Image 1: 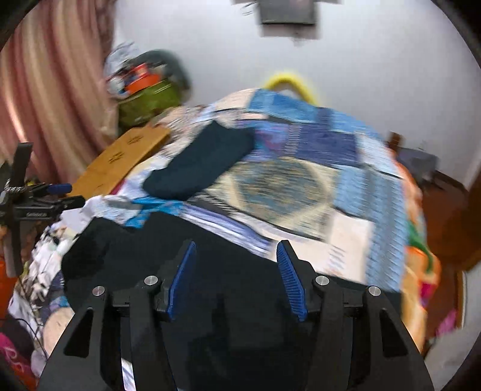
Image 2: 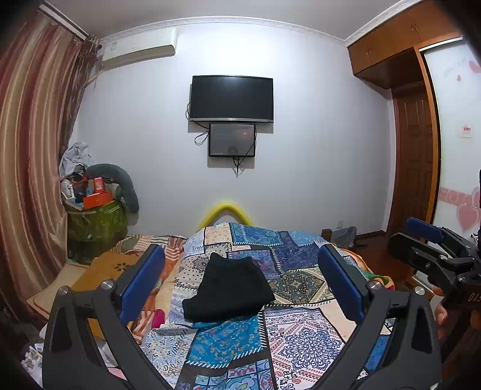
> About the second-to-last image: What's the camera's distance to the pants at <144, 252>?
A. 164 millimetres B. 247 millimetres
B
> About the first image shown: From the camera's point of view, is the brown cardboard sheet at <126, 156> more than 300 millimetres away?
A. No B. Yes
B
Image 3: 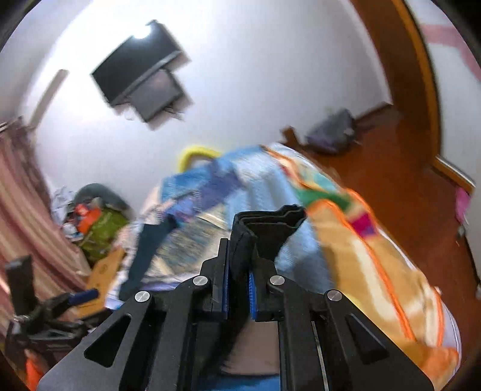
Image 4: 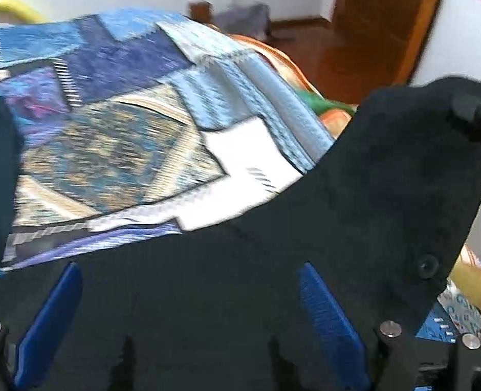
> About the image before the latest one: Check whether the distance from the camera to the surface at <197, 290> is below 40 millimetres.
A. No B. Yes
A
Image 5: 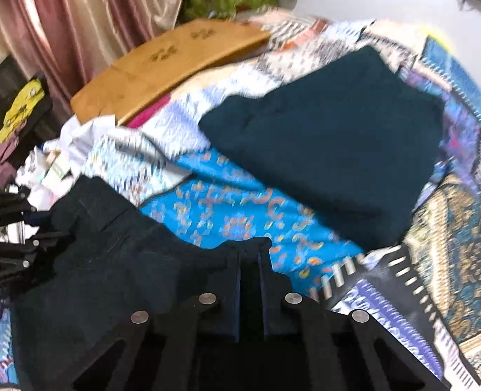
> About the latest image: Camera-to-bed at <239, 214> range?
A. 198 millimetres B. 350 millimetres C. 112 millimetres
A
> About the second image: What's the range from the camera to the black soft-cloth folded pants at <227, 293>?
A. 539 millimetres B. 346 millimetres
A
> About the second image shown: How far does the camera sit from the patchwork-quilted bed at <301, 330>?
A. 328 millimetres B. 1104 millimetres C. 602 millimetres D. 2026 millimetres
A
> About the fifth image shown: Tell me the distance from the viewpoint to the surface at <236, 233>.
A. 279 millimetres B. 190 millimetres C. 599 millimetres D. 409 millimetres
B
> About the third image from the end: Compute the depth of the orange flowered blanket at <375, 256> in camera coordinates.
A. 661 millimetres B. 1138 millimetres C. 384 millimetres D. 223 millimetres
D
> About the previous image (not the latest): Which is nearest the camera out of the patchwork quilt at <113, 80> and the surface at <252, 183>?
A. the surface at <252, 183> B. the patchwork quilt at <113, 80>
A
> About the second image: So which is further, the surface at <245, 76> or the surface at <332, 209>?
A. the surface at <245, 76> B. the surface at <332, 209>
B
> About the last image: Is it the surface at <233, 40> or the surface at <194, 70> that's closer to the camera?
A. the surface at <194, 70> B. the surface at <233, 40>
A
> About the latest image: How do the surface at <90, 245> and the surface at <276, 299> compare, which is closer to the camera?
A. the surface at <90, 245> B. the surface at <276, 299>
B
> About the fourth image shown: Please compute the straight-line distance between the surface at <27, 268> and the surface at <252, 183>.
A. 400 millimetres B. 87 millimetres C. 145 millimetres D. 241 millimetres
D
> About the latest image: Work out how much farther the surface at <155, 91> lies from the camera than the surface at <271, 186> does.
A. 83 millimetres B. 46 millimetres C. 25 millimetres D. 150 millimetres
D
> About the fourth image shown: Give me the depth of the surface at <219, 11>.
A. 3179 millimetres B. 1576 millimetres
B
